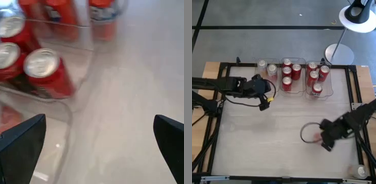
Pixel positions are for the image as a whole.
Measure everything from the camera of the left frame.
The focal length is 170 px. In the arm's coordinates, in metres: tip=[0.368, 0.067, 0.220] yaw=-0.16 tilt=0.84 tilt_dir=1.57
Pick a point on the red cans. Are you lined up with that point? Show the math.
Red cans: pixel (43, 72)
Where the gripper would land if lowered straight down: (107, 159)
Error right in the image: about -0.083 m
Error up in the image: about 0.111 m
Image right, in the arm's axes = (cos(yaw), sin(yaw)) = (cos(-0.16), sin(-0.16)) = (0.987, -0.159)
Image up, in the arm's axes = (-sin(yaw), cos(yaw)) = (0.159, 0.987)
Move = error right * image right + error up * image up = -0.083 * (0.987, -0.159) + 0.111 * (0.159, 0.987) = (-0.064, 0.123) m
New position = tip + move = (0.368, 0.067) + (-0.064, 0.123) = (0.304, 0.190) m
Length of the move = sqrt((-0.064)^2 + 0.123^2) = 0.139 m
Lined up (within 0.02 m)? 0.139 >= 0.02, so no
